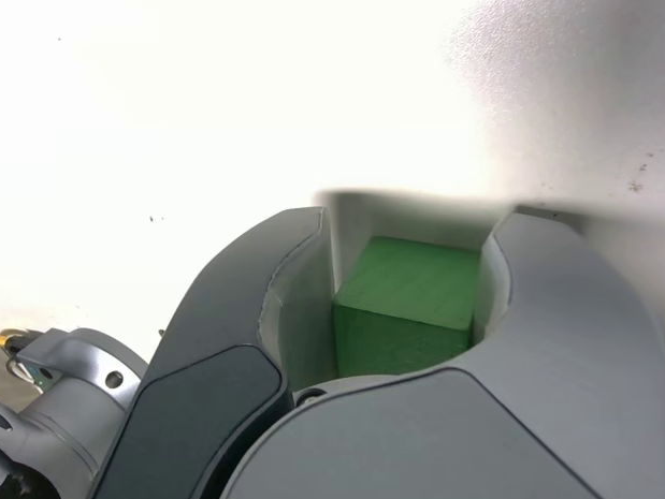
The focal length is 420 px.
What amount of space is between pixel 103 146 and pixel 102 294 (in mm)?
112

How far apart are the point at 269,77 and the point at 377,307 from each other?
3.24 inches

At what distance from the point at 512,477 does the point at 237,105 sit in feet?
0.449

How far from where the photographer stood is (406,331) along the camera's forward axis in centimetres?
11.6

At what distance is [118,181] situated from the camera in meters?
0.196

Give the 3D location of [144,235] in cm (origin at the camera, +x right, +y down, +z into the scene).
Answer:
(-9.5, -0.7, 21.0)

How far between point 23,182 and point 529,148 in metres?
0.254

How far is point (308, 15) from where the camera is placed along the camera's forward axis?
12.2 cm

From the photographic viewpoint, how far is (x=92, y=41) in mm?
158

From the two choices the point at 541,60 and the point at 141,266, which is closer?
the point at 541,60

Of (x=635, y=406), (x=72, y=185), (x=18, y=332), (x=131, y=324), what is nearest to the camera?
(x=635, y=406)

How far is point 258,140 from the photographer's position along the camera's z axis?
0.152 m

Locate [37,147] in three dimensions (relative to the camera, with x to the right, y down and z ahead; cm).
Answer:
(-14.9, -5.1, 20.7)

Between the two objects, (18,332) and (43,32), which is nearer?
(43,32)

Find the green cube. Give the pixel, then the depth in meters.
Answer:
(411,303), 0.119 meters

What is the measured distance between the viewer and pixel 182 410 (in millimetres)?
66

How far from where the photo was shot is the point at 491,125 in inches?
4.65

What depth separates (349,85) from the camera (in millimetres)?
128
